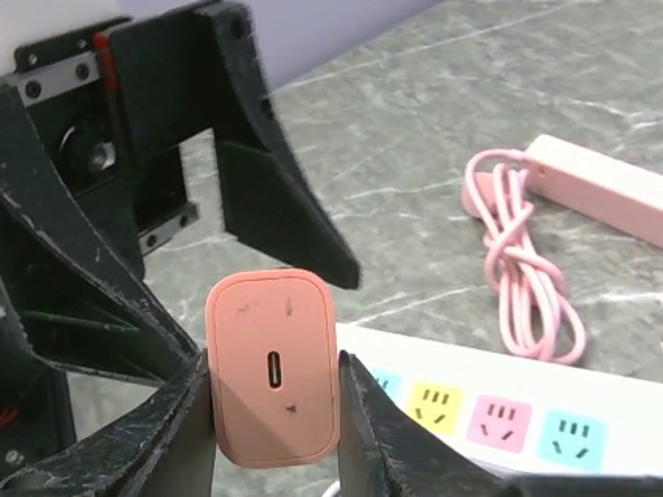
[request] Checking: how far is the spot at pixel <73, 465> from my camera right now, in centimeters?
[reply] 7.9
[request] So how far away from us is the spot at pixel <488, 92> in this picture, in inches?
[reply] 24.9
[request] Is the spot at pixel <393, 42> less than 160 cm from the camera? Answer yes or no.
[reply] yes
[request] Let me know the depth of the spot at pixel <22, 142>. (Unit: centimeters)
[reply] 17.9
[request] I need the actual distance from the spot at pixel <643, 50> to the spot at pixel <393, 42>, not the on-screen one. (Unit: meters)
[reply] 0.267
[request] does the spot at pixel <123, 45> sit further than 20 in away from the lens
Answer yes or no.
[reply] no
